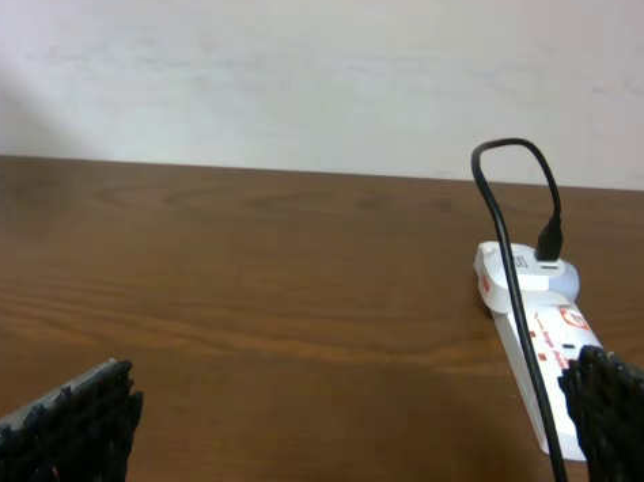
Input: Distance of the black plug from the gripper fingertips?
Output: 29.3 centimeters
